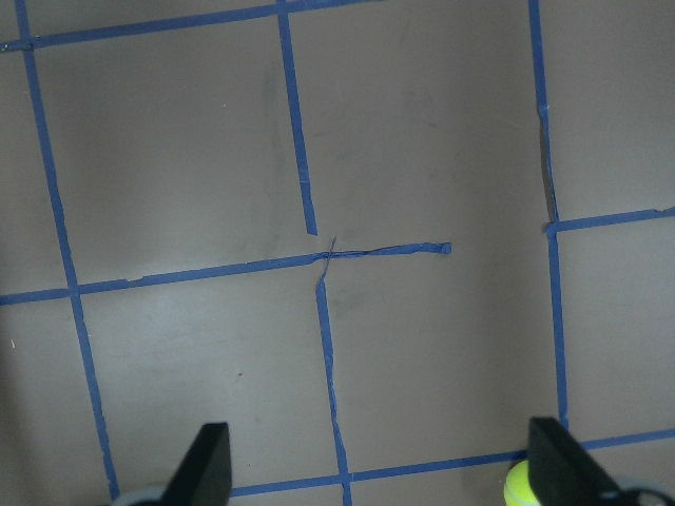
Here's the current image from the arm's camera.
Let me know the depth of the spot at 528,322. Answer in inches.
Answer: 19.7 inches
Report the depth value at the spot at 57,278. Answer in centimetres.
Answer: 48.7 centimetres
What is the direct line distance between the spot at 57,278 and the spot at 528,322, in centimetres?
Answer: 47.7 centimetres
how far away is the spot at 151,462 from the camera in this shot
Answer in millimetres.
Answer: 510 millimetres
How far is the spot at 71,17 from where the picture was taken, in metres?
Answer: 0.459 metres
